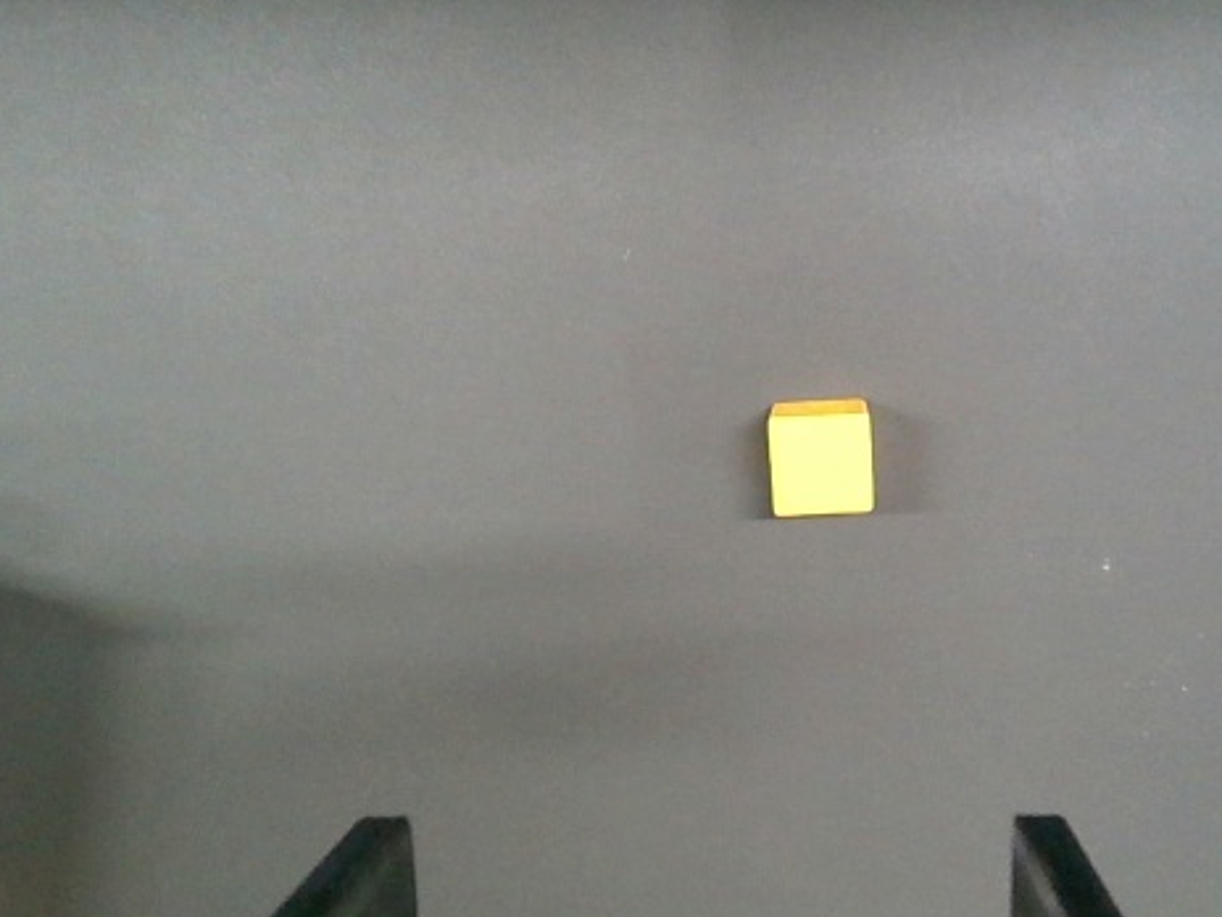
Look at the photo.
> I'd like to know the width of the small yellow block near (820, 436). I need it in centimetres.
4.9 cm.
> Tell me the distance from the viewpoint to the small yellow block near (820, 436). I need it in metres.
0.500 m.
